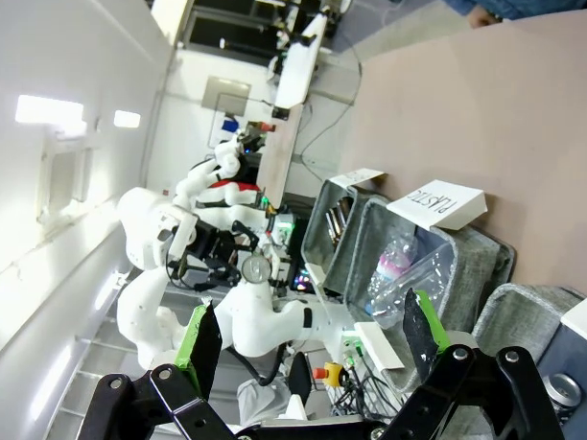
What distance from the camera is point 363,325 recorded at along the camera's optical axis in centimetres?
52.2

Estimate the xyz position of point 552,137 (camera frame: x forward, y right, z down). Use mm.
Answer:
(299, 282, -91)

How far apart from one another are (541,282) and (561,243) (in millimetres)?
47

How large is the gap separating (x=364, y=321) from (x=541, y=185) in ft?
1.202

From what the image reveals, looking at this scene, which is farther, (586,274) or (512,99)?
(512,99)

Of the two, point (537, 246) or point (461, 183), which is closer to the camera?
point (537, 246)

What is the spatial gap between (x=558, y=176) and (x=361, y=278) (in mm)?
396

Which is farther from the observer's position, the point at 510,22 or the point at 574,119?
the point at 510,22

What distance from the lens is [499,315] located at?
0.934ft

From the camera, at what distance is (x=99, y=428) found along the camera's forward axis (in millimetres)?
69

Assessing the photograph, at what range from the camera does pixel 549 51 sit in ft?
0.975

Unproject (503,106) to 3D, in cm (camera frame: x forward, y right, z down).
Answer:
(39.4, 28.0, -15.3)

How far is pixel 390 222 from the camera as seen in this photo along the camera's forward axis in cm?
60.1

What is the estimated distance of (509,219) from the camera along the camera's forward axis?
1.197 feet

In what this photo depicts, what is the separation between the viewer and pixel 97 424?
7.0 cm

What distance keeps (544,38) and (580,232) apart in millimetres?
239

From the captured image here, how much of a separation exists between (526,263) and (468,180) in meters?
0.175

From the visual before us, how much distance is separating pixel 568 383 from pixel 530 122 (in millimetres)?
290

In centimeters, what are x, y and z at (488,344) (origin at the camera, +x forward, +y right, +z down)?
(29.3, 19.3, 12.2)

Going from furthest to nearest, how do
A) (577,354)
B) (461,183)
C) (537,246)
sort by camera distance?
(461,183), (537,246), (577,354)

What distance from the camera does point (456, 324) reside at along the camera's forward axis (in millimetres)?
359

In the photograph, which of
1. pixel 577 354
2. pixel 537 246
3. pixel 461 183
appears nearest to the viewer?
pixel 577 354

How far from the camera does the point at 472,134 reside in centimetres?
46.7
